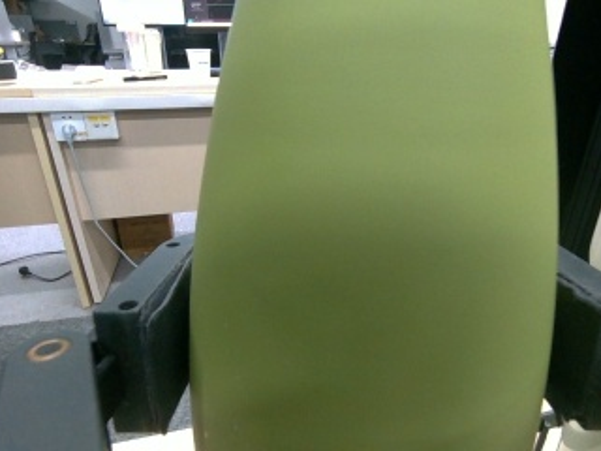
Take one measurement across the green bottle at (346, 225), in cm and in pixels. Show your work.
True size ~ 5.6 cm
Opposite edges: (198, 225), (556, 225)
Apparent size = 556 - 198 = 358 px
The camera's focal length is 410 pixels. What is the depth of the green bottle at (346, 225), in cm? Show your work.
Distance from the camera = focal length * true size / apparent size = 410 * 5.6 / 358 = 6.4 cm
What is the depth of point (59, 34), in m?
3.90
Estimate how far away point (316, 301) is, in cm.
6.1
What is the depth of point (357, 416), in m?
0.06
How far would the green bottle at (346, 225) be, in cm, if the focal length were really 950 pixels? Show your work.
Distance from the camera = focal length * true size / apparent size = 950 * 5.6 / 358 = 14.9 cm
